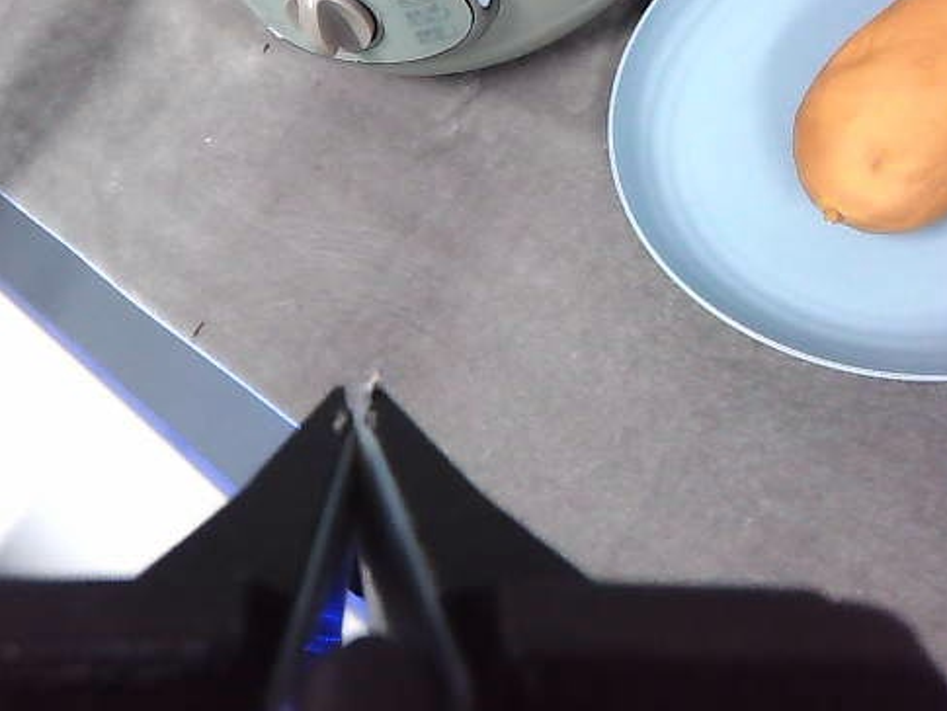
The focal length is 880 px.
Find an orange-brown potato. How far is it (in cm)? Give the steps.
Pixel: (881, 116)
Opposite edges: (879, 14), (879, 231)
Size in pixels = 231 − 14 = 217 px
Real size ≈ 7.2 cm
Distance from the camera = focal length × real size / size in pixels = 880 × 7.2 / 217 = 29.2 cm
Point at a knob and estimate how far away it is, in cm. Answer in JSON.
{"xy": [338, 26], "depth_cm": 35.3}
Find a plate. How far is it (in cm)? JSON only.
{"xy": [729, 45], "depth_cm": 36.1}
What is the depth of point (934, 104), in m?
0.273
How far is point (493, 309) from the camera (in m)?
0.374
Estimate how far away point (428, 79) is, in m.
0.429
